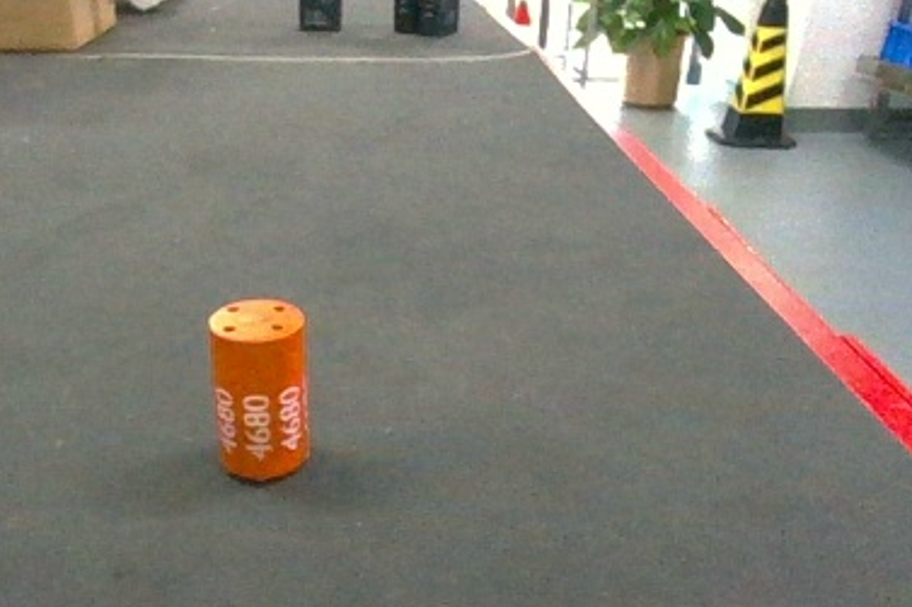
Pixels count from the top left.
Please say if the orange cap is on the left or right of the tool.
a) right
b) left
b
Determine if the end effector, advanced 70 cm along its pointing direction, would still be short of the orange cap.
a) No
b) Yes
a
